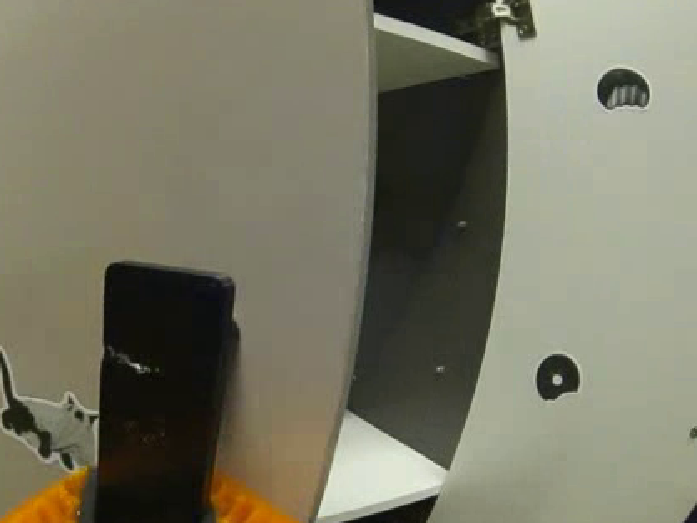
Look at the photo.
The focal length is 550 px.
Operator: Pixel (542, 319) or pixel (20, 196), which one's closer?
Robot: pixel (20, 196)
Operator: Compute the norm of the vector from the white sticker-decorated double-door shoe cabinet at (106, 134) to pixel (69, 303). Round it.
Robot: 5 cm
Operator: Between pixel (208, 89) and pixel (542, 319), what's the distance? Round it.
Robot: 35 cm
Operator: What is the depth value of the white sticker-decorated double-door shoe cabinet at (106, 134)? Round it.
Robot: 12 cm
Operator: I'd like to know the distance between pixel (30, 94) and pixel (20, 196). Round it.
Robot: 3 cm
Operator: Measure the straight-line distance from pixel (149, 448) to pixel (39, 99). Round it.
Robot: 11 cm
